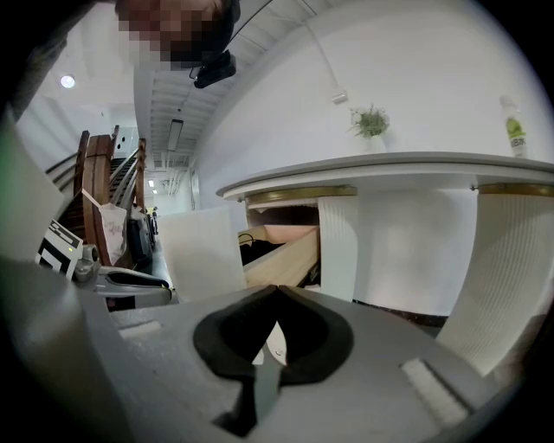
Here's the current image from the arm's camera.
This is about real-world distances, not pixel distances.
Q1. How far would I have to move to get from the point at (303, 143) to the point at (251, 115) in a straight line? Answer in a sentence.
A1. The point at (303, 143) and the point at (251, 115) are 0.781 m apart.

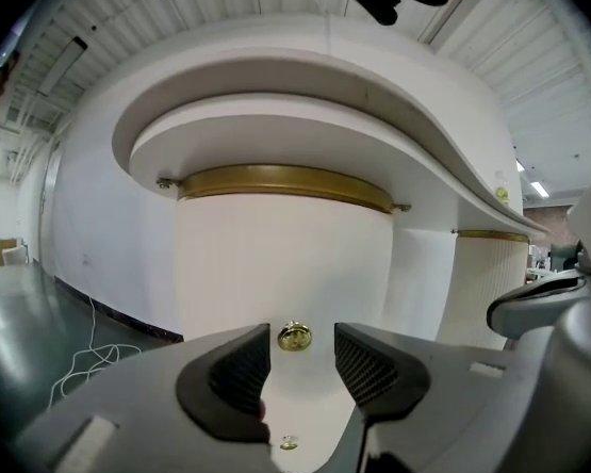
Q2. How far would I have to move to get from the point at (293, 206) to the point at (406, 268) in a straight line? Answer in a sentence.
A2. The point at (293, 206) and the point at (406, 268) are 0.645 m apart.

